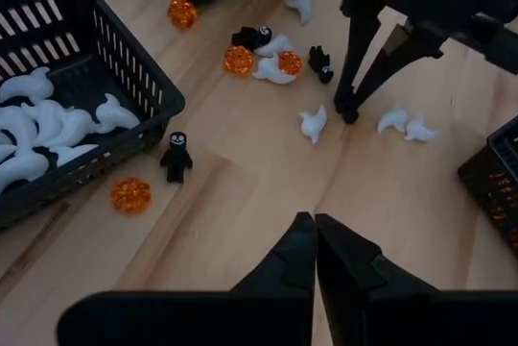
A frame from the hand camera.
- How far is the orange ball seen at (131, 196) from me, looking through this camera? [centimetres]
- 19.5 centimetres
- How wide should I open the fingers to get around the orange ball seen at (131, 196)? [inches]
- 0.9 inches
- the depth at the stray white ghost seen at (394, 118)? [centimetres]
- 28.4 centimetres
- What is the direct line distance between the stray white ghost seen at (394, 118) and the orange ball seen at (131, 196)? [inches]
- 8.8 inches
